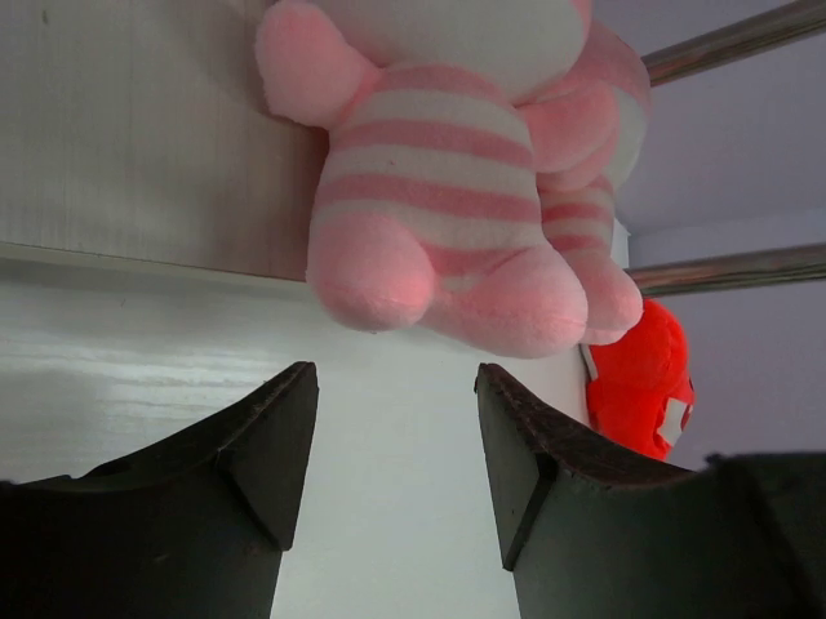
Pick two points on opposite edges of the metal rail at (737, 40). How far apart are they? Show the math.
True span ≈ 2.3 cm
Opposite edges: (732, 25), (743, 57)
Span in the image = √((743 − 732)² + (57 − 25)²) = 34 px
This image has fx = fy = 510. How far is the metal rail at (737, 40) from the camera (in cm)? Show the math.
Distance = focal length × true span ÷ span in the image = 510 × 2.3 ÷ 34 = 34.5 cm
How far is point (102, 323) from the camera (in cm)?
18.2
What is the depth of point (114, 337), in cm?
18.5
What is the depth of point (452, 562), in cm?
34.6
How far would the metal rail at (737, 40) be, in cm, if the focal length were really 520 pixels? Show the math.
Distance = focal length × true span ÷ span in the image = 520 × 2.3 ÷ 34 = 35.2 cm
